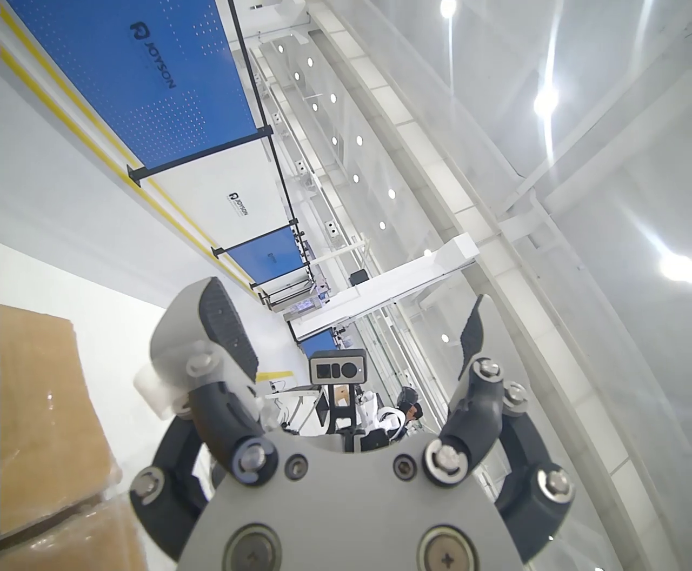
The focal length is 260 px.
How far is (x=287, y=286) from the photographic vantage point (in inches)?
190.10

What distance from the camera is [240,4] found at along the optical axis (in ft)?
20.309

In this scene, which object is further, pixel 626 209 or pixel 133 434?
pixel 626 209

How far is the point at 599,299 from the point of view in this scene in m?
4.774

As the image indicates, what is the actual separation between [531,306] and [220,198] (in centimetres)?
635.0

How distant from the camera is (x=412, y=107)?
21.159ft

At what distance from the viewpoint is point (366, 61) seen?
22.048ft

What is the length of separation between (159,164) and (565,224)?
642.0 cm

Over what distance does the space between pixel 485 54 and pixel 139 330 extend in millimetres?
6820

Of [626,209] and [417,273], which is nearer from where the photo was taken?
[626,209]

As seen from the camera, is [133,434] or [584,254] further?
[584,254]

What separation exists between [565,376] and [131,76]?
25.599ft

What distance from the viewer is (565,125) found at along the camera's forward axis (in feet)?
13.443

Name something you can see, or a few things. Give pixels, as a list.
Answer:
- box (43, 406)

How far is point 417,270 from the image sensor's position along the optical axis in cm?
616.4

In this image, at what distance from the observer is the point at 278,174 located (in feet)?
8.090

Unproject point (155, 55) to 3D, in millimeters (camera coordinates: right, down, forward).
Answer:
(-1130, -1299, 1344)

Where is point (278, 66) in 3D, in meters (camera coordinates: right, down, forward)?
(-2.550, -7.317, 8.291)
